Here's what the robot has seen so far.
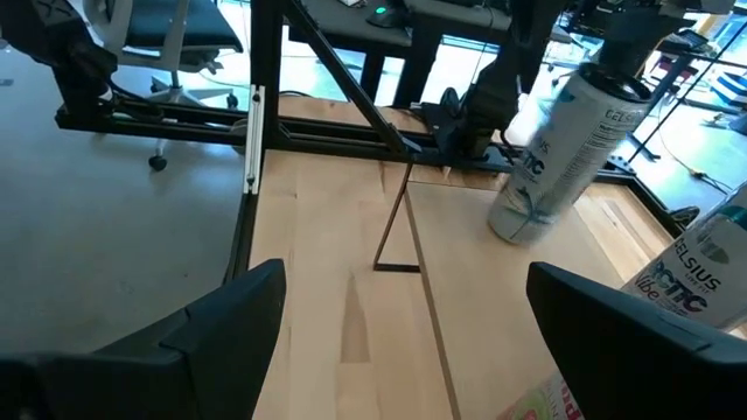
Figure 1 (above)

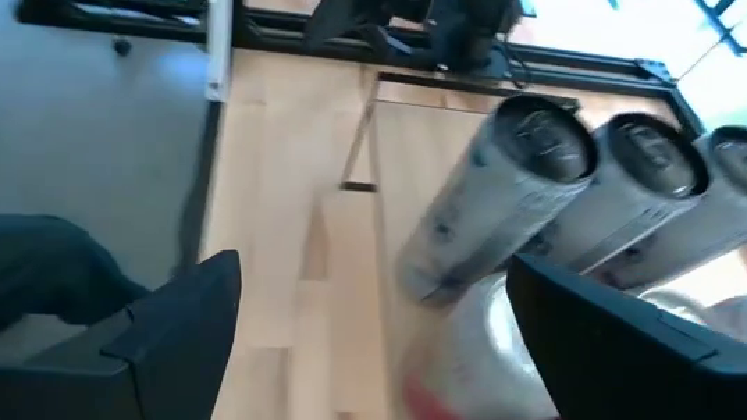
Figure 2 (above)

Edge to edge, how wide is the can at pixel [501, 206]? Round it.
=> 2 inches wide.
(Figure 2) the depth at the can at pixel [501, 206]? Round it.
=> 9 inches, roughly.
